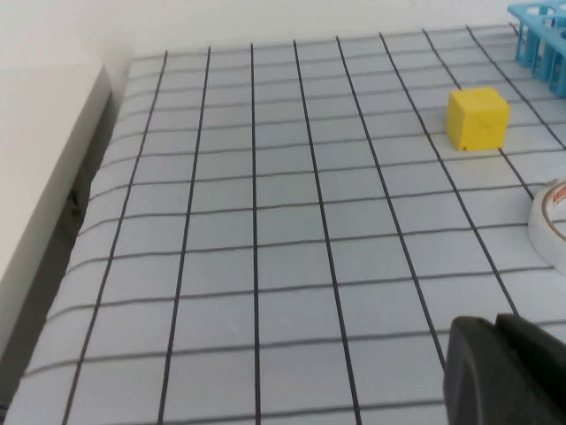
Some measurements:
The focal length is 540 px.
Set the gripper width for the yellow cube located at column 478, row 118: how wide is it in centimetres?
5.0 cm.
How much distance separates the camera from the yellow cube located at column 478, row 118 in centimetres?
44.4 cm.
